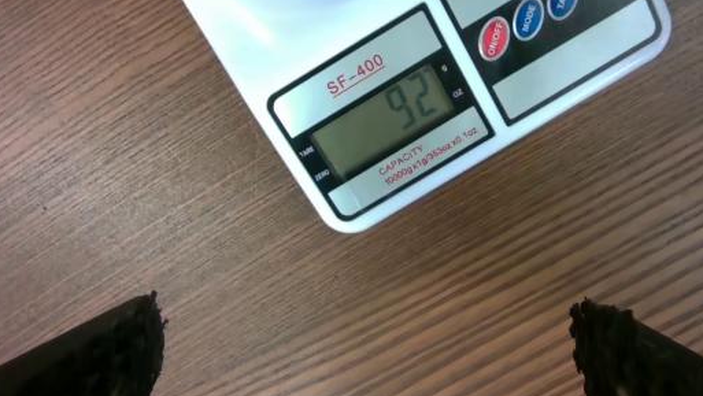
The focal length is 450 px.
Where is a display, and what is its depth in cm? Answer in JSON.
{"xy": [370, 130], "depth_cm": 16.5}
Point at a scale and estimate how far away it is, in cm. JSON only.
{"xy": [400, 69], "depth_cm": 16.1}
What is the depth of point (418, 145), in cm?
16.7
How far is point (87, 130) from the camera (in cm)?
18.3
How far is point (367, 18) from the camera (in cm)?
15.7
